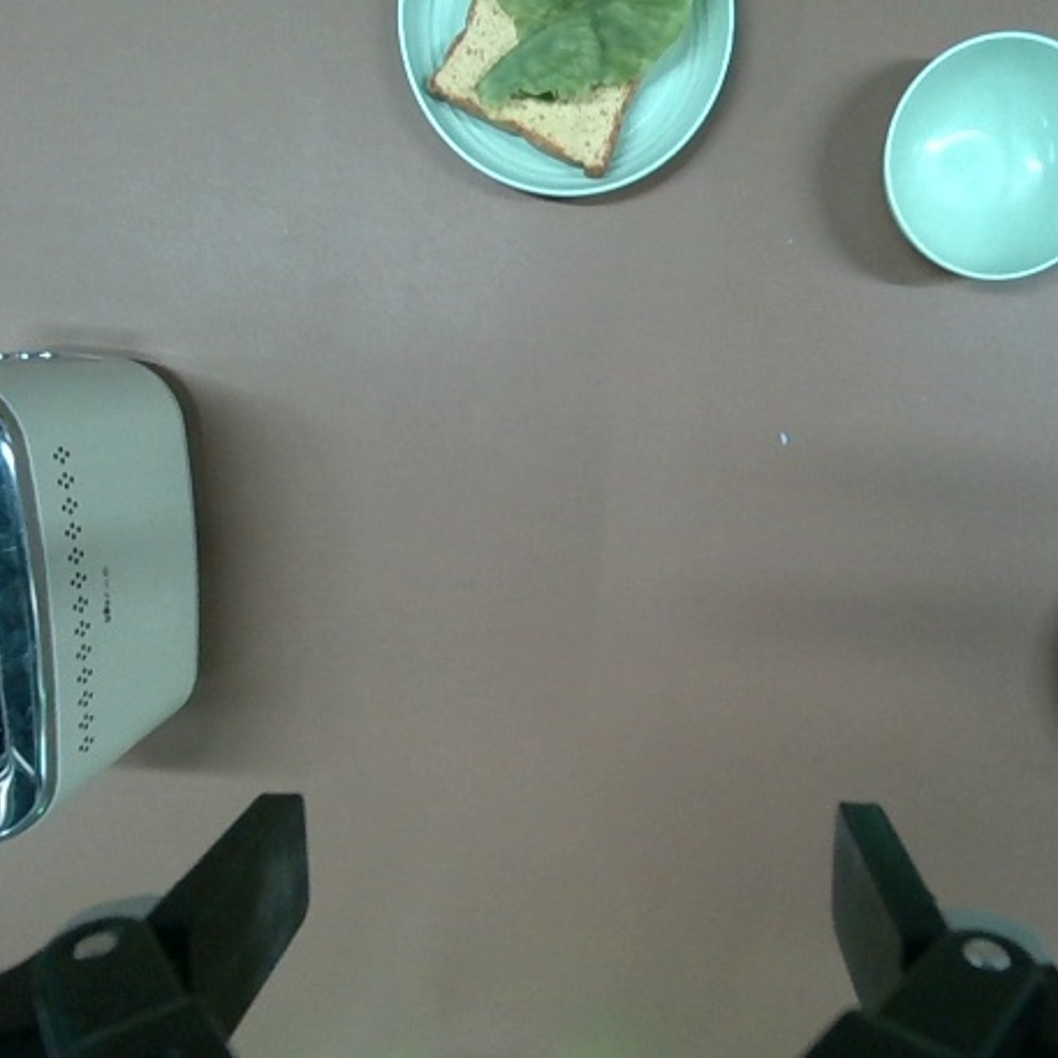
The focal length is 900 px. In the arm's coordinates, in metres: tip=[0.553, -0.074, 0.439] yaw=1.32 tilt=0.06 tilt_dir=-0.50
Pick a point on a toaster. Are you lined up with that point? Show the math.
Toaster: pixel (35, 489)
Going straight down, the gripper lands at: (622, 510)
Error right in the image ≈ -0.282 m
Error up in the image ≈ 0.037 m
Image right, in the arm's axes = (cos(yaw), sin(yaw)) = (cos(1.32), sin(1.32)) = (0.248, 0.969)
Image up, in the arm's axes = (-sin(yaw), cos(yaw)) = (-0.969, 0.248)
Move = error right × image right + error up × image up = -0.282 × (0.248, 0.969) + 0.037 × (-0.969, 0.248) = (-0.106, -0.264) m
Target = tip + move = (0.553, -0.074) + (-0.106, -0.264) = (0.447, -0.338) m
Distance to move = √((-0.106)² + (-0.264)²) = 0.284 m
Lined up (within 0.02 m)? 0.284 ≥ 0.02, so no
